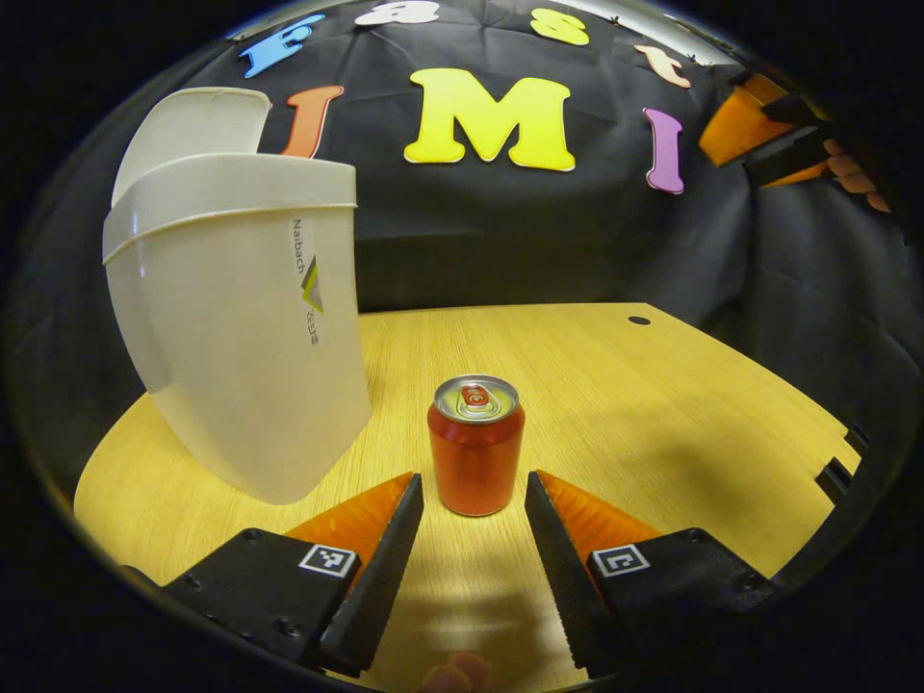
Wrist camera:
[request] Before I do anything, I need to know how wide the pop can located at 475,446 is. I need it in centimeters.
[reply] Just about 5.2 centimeters.
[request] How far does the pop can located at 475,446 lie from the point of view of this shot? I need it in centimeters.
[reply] About 16.1 centimeters from the camera.
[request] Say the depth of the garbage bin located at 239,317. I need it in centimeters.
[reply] I'd say 13.1 centimeters.
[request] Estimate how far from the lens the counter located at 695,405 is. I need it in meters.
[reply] The depth is 0.328 meters.
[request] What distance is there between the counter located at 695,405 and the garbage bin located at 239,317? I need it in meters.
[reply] Approximately 0.469 meters.
